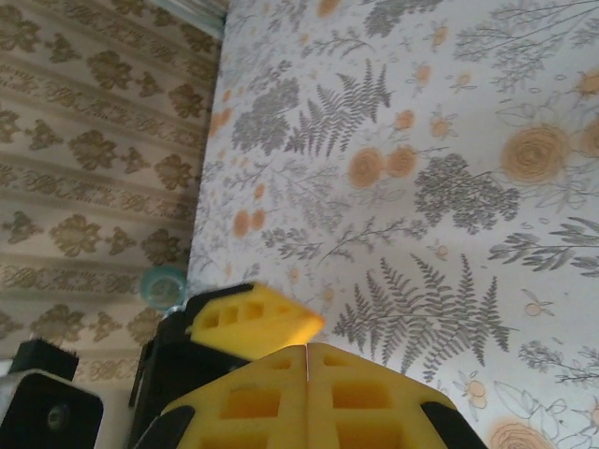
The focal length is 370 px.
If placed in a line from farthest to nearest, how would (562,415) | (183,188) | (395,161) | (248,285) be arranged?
1. (183,188)
2. (395,161)
3. (562,415)
4. (248,285)

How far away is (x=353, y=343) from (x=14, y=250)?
504 millimetres

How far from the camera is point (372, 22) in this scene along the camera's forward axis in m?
0.386

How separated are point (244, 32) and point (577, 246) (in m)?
0.575

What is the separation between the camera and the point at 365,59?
0.383 metres

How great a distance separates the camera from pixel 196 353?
18.3cm

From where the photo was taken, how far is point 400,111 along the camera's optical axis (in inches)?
13.35

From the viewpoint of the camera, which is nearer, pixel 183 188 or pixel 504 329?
pixel 504 329

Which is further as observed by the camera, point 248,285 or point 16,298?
point 16,298

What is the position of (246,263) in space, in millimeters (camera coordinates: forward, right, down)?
(481, -73, 51)

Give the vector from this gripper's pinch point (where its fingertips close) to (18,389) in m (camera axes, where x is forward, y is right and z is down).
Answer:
(0.029, -0.097, 0.020)

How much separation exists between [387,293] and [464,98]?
0.172m

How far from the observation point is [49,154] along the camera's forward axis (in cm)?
55.1

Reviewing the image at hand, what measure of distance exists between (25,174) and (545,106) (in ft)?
2.100

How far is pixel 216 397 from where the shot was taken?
0.067 m

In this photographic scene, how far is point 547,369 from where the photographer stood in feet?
0.726

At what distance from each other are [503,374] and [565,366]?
3.7cm

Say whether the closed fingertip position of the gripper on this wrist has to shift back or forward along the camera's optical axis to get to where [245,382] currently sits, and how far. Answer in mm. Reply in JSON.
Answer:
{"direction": "back", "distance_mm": 21}

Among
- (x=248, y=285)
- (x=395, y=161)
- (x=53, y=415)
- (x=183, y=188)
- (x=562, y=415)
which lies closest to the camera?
(x=53, y=415)

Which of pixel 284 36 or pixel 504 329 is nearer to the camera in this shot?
pixel 504 329

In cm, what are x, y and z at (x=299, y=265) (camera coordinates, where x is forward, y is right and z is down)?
(40.5, -0.2, 4.5)

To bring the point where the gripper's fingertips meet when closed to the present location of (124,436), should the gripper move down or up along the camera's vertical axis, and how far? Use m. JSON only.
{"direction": "down", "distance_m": 0.073}

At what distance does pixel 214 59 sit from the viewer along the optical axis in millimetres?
743

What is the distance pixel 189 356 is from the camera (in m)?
0.187

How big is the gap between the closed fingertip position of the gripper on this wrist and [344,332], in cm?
26.0

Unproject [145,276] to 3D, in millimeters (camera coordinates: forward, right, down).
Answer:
(633, -272, 91)

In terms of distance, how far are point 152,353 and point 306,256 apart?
231 mm
